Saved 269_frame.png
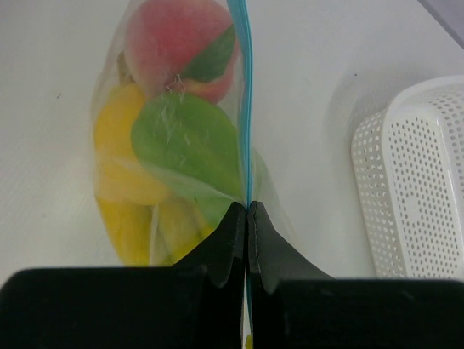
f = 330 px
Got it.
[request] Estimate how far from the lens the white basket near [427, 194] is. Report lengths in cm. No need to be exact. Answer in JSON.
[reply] {"value_cm": 51}
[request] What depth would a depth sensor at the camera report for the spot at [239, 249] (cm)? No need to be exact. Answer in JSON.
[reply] {"value_cm": 9}
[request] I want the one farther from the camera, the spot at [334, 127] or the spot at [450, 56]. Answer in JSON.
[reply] {"value": "spot at [450, 56]"}
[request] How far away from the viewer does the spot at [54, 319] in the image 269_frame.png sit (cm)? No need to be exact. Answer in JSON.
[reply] {"value_cm": 3}
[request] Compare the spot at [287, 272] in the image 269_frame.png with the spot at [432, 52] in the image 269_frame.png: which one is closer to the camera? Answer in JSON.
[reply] {"value": "spot at [287, 272] in the image 269_frame.png"}
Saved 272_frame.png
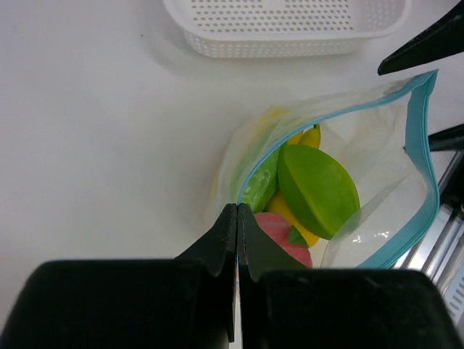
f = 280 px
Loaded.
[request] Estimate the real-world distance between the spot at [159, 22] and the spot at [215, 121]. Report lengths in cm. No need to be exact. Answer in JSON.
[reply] {"value_cm": 18}
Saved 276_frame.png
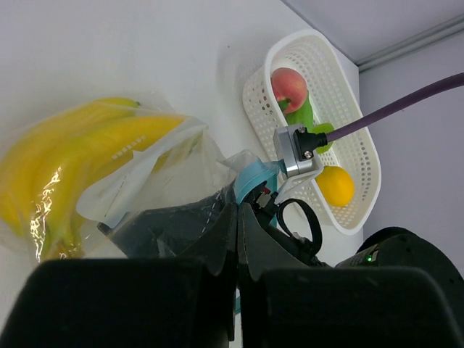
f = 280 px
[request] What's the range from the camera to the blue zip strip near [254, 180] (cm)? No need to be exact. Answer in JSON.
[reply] {"value_cm": 19}
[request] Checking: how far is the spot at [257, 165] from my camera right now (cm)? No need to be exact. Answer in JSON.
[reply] {"value_cm": 19}
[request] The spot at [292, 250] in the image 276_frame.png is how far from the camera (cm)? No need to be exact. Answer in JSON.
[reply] {"value_cm": 22}
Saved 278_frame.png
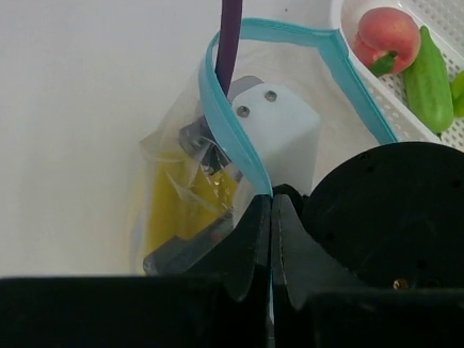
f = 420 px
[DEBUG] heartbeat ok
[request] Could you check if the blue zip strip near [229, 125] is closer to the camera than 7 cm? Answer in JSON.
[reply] {"value": false}
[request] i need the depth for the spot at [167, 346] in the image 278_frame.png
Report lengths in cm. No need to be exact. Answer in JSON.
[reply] {"value_cm": 3}
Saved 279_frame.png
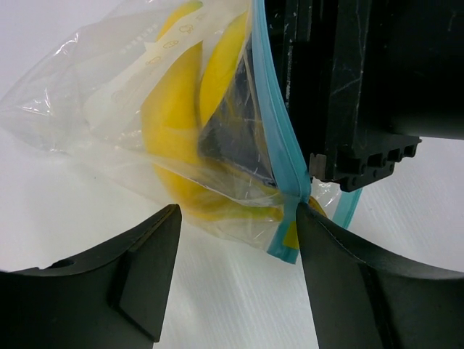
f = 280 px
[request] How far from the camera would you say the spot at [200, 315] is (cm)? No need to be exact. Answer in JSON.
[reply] {"value_cm": 23}
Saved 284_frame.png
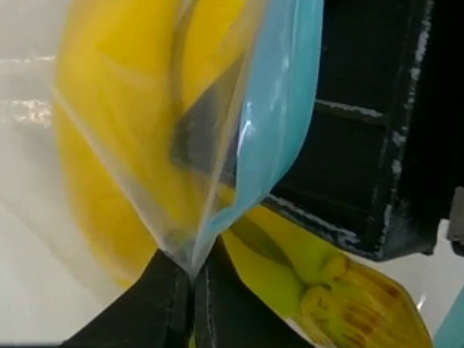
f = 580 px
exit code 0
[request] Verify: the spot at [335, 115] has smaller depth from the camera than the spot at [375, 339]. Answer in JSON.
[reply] {"value": true}
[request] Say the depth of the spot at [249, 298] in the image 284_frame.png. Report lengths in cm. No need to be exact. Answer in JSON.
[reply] {"value_cm": 10}
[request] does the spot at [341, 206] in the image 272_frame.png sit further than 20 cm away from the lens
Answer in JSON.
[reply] {"value": true}
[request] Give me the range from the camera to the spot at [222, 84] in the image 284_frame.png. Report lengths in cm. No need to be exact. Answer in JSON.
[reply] {"value_cm": 15}
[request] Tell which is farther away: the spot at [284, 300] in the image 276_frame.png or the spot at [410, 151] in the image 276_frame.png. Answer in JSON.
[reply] {"value": "spot at [410, 151] in the image 276_frame.png"}
